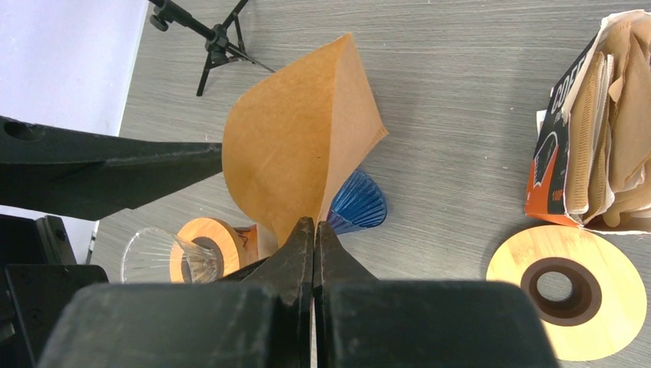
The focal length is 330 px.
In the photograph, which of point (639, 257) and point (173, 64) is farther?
point (173, 64)

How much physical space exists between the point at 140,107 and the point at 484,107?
0.604m

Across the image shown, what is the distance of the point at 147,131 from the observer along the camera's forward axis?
62.7cm

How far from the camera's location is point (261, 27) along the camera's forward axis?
1.709 ft

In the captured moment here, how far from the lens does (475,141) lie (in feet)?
1.202

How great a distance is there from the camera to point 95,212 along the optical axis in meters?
0.145

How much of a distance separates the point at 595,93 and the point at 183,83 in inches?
22.91

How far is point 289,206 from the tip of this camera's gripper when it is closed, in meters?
0.028

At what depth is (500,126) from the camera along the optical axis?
35.7cm

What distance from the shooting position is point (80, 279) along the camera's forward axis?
135 millimetres

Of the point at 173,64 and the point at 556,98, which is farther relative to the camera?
the point at 173,64

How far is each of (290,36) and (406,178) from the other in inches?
10.96

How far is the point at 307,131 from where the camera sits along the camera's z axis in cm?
11.1

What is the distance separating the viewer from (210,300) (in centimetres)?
3.3

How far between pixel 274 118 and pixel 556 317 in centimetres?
33.2

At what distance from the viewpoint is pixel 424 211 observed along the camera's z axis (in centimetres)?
38.5

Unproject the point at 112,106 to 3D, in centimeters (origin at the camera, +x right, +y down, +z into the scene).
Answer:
(-43.6, -17.1, 68.7)

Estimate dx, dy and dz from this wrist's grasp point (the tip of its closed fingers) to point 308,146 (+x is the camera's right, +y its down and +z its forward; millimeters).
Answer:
(-1, -32, -36)

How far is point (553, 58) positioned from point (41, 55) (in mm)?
780

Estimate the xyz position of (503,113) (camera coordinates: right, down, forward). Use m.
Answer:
(0.196, -0.081, 0.356)

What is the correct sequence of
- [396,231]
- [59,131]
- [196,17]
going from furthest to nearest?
[196,17]
[396,231]
[59,131]

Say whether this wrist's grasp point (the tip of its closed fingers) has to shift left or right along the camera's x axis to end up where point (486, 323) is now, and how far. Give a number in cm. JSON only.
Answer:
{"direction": "right", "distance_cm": 1.9}

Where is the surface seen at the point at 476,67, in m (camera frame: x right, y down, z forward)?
(0.175, -0.137, 0.373)

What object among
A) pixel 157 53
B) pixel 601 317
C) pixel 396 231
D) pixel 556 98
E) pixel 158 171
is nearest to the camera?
pixel 158 171

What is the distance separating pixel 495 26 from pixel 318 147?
0.361 metres

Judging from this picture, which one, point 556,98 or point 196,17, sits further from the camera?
point 196,17

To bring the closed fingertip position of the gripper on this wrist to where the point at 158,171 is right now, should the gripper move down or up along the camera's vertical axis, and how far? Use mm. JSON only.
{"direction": "up", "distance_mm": 25}
